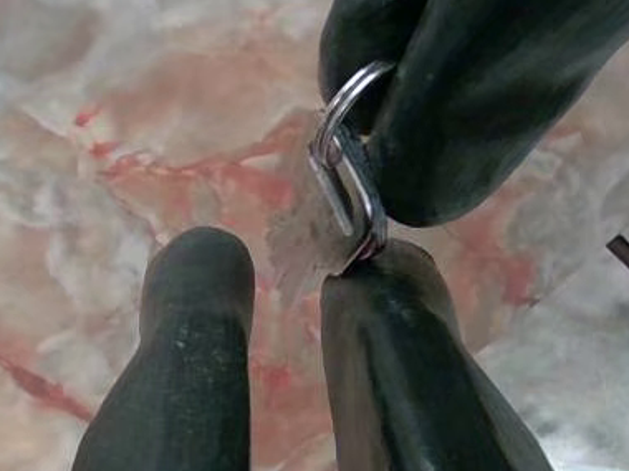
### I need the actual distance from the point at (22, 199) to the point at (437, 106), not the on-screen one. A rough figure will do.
Around 15 in.

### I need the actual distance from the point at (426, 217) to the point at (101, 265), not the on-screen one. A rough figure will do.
Around 16 in.

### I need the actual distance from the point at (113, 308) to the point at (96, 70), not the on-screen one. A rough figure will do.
Around 7 in.

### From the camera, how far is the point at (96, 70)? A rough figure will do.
I'd estimate 16 in.

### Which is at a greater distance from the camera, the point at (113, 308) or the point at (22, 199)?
My answer is the point at (113, 308).

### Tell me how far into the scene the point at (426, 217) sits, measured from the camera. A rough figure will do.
The camera is 3 in from the point at (426, 217).

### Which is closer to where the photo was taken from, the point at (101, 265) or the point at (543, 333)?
The nearer one is the point at (101, 265).

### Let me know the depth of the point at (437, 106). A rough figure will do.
Roughly 3 in from the viewpoint.

